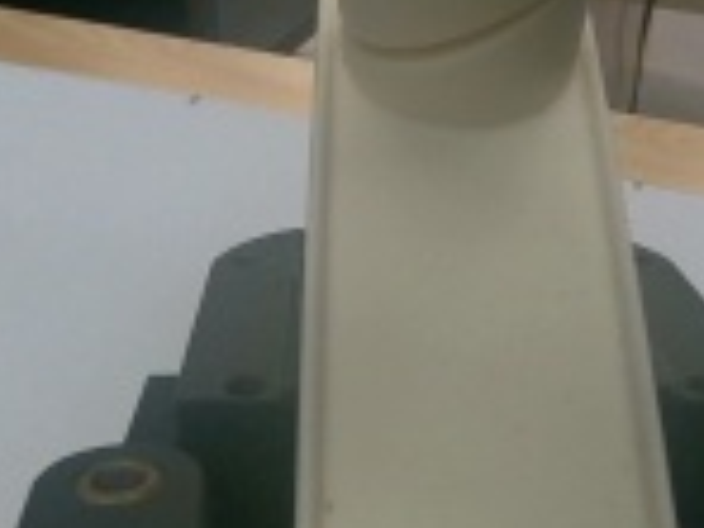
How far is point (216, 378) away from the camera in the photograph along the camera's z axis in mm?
83

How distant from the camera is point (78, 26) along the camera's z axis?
0.596m

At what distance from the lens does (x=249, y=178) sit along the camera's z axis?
42.1 centimetres

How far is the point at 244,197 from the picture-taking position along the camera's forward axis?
407 mm

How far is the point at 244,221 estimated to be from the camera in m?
0.393

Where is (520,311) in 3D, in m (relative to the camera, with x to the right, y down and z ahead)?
(0.013, 0.004, 0.082)

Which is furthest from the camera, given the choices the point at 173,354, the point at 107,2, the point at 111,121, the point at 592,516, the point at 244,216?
the point at 107,2

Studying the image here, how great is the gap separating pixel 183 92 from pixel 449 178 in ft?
1.348

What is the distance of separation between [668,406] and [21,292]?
30.9cm

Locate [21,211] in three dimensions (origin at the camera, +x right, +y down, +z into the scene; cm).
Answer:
(-12.7, -2.0, 39.9)

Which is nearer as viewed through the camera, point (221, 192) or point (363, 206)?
point (363, 206)

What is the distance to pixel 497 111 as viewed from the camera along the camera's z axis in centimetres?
9.3

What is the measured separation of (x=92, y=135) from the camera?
0.450 m

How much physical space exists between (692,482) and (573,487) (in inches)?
0.54

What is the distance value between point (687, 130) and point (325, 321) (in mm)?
443

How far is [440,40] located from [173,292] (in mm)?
275

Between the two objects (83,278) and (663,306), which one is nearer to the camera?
(663,306)

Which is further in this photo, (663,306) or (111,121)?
(111,121)

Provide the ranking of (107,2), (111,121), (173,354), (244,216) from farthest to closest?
(107,2) > (111,121) > (244,216) > (173,354)

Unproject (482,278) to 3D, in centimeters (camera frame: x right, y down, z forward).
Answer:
(1.1, 0.1, 8.4)

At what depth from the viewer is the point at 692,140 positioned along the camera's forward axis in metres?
0.479

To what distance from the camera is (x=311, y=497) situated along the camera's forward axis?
2.85 inches

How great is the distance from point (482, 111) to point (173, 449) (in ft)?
0.133
